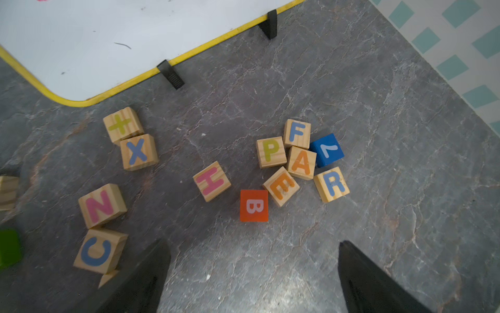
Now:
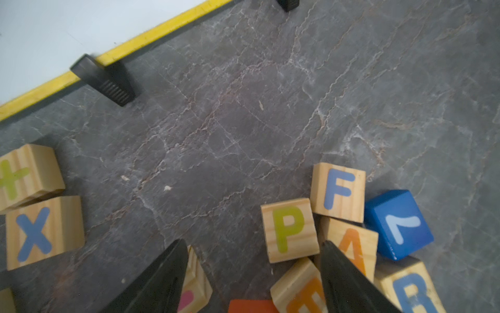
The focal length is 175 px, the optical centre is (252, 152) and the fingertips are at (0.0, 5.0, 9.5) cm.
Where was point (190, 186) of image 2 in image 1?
[216, 134]
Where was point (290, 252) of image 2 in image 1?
[272, 161]
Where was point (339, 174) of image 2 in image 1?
[297, 124]
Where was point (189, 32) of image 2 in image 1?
[212, 49]
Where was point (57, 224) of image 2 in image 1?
[148, 147]
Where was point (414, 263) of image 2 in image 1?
[334, 167]
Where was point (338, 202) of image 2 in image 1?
[296, 138]
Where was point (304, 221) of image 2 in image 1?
[279, 147]
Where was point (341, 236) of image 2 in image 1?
[297, 154]
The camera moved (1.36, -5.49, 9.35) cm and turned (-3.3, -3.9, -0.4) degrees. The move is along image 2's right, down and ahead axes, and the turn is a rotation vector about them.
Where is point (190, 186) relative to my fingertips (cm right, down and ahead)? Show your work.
Match in image 1: (216, 134)
Lens distortion: small
With the camera's turn undone = (216, 134) rotated by (3.3, 3.9, 0.4) degrees = (228, 124)
Parallax in y = 124 - 186 = -62 px
Pixels from centre = 124 - 152 = -28 px
Depth = (focal length * move down - pixels from centre * move ahead) / parallax = (175 * (-5.49) - (-28) * 9.35) / (-62) = (-960.75 - (-261.8)) / (-62) = -698.95 / (-62) = 11.3 cm
Right of the camera = (x - centre x) * depth / focal length = (190 - 252) * 11.3 / 175 = -4.0 cm
Down from the camera = (y - centre y) * depth / focal length = (186 - 152) * 11.3 / 175 = 2.2 cm
From the fingertips = (right, down, depth) - fingertips = (-4.0, 2.2, 11.3) - (0.0, 5.0, 9.5) = (-4.0, -2.8, 1.8) cm
Is that point where the fingertips would close? no
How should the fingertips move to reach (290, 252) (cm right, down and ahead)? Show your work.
Match in image 1: (272, 161)
Lens distortion: small
With the camera's turn undone = (272, 161) rotated by (3.3, 3.9, 0.4) degrees = (284, 151)
Parallax in y = 151 - 252 = -101 px
Pixels from centre = 151 - 152 = -1 px
Depth = (focal length * move down - pixels from centre * move ahead) / parallax = (175 * (-5.49) - (-1) * 9.35) / (-101) = (-960.75 - (-9.35)) / (-101) = -951.4 / (-101) = 9.4 cm
Right of the camera ~ 2.1 cm
Down from the camera ~ 5.1 cm
From the fingertips = (right, down, depth) - fingertips = (2.1, 5.1, 9.4) - (0.0, 5.0, 9.5) = (2.1, 0.1, -0.1) cm
Is that point where the fingertips would close? maybe
